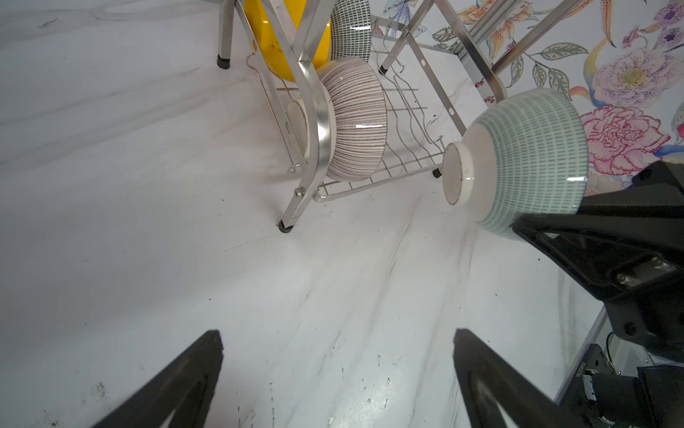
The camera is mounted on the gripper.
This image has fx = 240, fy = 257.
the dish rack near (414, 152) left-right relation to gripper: right
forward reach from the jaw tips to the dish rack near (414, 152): 37.9 cm
